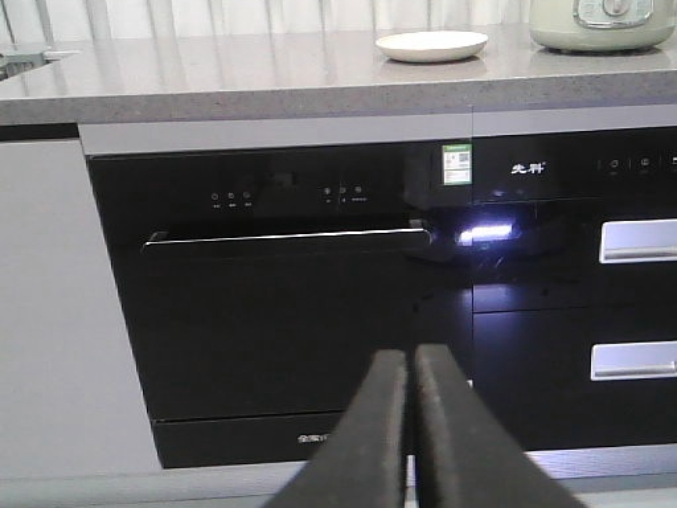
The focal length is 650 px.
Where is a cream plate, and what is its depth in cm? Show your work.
Position in the image: (430, 50)
Edge pixels: (380, 49), (486, 43)
Span in the image = sqrt((486 - 380)^2 + (49 - 43)^2) = 106 px
True span ≈ 17.6 cm
Depth = focal length * true span / span in the image = 650 * 17.6 / 106 = 107.9 cm
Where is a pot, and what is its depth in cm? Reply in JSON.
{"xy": [600, 7], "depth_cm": 102.1}
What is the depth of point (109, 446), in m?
1.21
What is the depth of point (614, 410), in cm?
122.6
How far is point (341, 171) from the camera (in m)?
1.01
